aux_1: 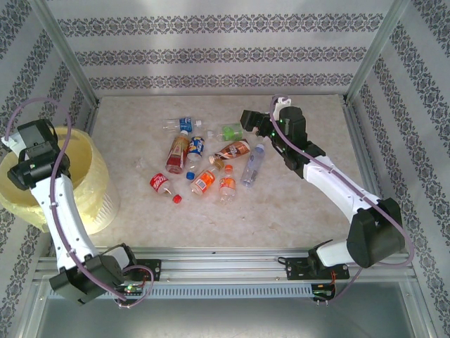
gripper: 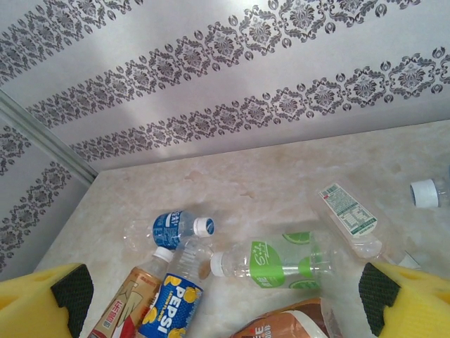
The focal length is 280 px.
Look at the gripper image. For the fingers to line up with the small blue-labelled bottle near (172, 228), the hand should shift 8.1 cm left.
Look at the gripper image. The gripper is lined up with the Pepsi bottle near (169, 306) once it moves 6.9 cm left and 22.6 cm down.
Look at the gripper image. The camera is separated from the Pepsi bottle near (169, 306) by 34.1 cm.
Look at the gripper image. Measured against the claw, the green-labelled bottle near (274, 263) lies right.
